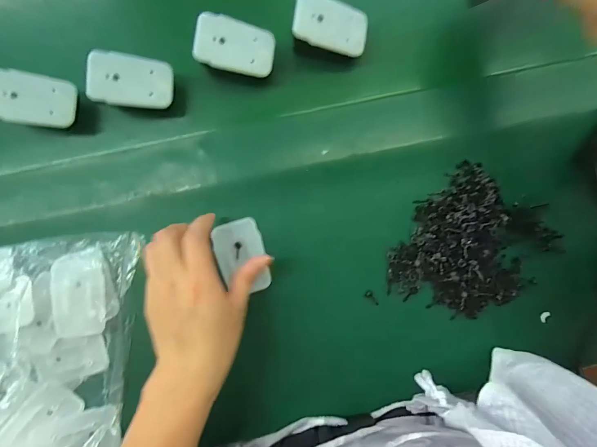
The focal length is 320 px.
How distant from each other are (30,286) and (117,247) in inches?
3.14

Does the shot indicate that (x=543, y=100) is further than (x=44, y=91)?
Yes

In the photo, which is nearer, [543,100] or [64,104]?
[64,104]

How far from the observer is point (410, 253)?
0.306 meters

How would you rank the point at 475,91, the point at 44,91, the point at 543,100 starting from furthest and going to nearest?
the point at 475,91, the point at 543,100, the point at 44,91

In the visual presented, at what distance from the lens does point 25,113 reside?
276 millimetres

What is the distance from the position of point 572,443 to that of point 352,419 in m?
0.159

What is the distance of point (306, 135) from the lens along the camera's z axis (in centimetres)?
43.1

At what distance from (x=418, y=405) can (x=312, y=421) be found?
100 millimetres

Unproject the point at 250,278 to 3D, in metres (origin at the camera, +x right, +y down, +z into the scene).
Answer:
(-0.040, 0.047, 0.272)

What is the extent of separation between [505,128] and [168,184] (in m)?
0.382

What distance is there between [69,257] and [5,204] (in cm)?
7.9

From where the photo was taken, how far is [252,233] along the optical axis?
0.306 meters

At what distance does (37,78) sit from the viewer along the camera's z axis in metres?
0.280

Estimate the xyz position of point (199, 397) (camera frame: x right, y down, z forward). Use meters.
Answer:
(-0.073, 0.128, 0.237)

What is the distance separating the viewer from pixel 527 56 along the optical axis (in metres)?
0.348

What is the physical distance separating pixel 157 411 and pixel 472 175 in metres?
0.335

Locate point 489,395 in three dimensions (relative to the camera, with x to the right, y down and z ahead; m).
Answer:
(0.135, 0.122, 0.228)

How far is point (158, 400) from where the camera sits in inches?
9.10

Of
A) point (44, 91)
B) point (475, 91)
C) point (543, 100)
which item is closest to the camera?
point (44, 91)

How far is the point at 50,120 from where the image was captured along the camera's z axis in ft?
0.925

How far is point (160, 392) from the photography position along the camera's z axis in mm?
232
